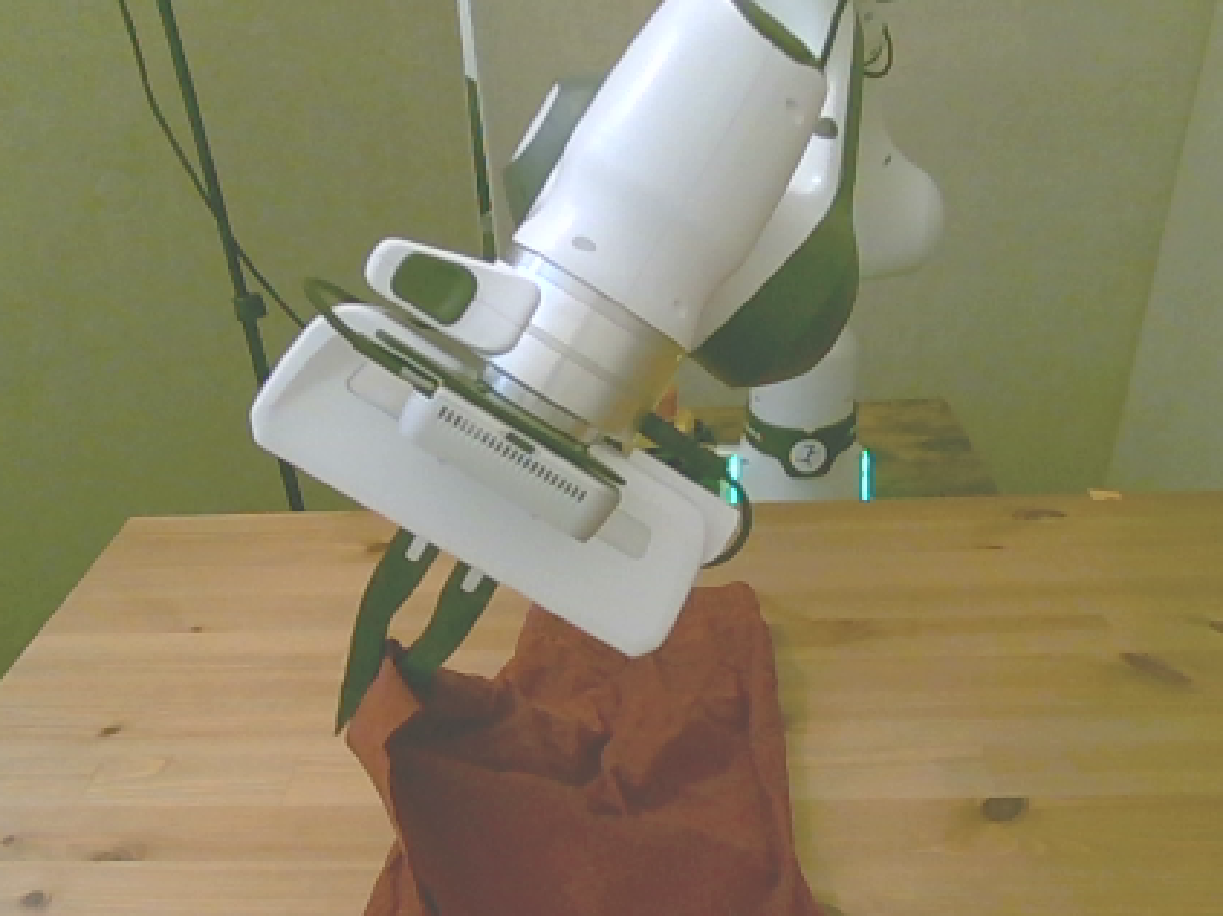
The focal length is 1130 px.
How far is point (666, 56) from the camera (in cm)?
42.8
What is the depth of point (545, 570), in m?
0.487
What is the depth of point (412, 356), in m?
0.456
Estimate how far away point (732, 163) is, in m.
0.432
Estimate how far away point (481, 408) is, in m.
0.462
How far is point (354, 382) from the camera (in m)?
0.466
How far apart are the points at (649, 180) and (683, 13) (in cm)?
6.6
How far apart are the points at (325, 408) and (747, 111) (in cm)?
20.4
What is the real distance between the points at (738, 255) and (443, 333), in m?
0.124
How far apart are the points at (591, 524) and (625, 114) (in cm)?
16.4
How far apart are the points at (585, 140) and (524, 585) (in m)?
0.183
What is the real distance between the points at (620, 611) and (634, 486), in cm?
5.5
